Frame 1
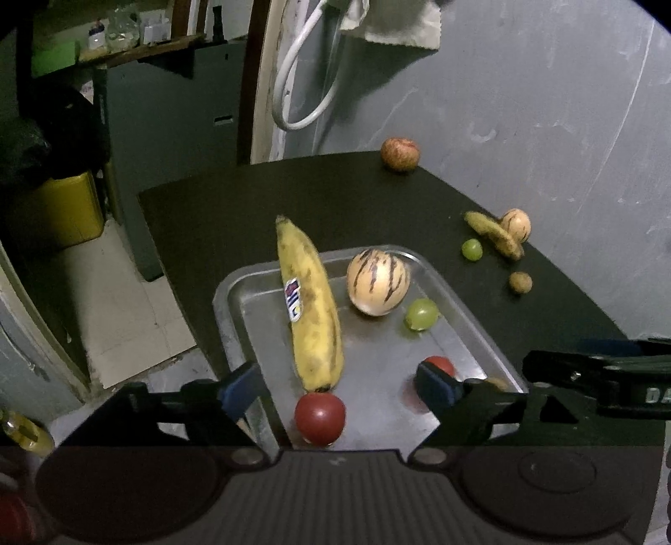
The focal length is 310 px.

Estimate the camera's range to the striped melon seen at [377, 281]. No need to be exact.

23 centimeters

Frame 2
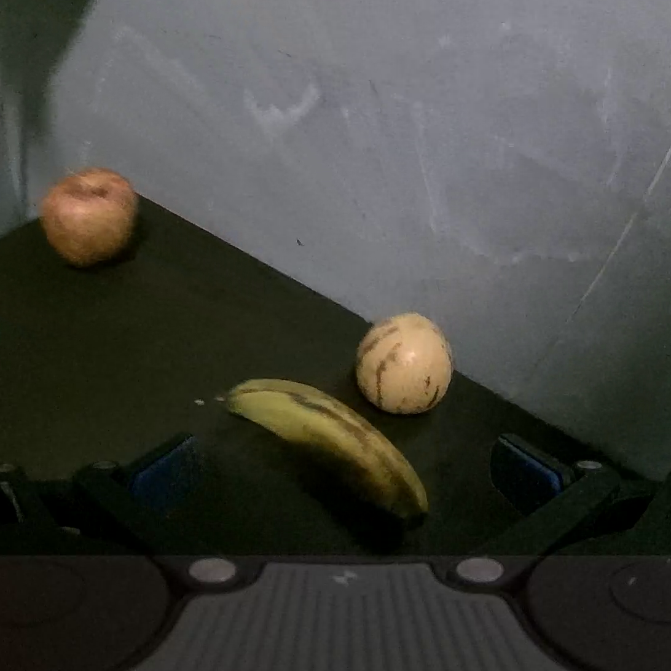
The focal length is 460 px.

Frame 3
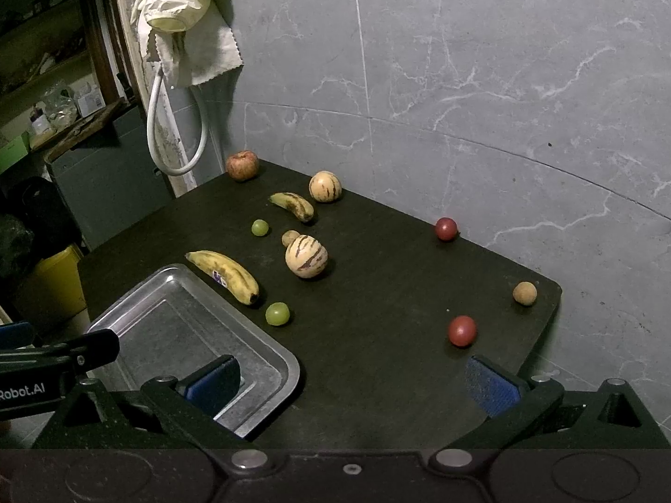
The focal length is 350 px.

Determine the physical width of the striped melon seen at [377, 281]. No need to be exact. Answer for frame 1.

5 centimeters

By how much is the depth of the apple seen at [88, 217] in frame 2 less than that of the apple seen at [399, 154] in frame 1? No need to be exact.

22 centimeters

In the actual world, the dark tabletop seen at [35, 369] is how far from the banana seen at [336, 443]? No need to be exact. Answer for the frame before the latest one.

17 centimeters

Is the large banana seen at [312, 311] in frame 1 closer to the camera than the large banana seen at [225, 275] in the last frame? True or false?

true

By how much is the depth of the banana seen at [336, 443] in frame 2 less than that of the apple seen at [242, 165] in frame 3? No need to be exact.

46 centimeters

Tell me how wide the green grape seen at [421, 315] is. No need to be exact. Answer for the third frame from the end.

3 centimeters

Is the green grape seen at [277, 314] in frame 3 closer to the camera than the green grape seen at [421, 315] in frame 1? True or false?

false

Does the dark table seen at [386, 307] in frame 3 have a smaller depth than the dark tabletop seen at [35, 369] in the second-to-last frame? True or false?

false

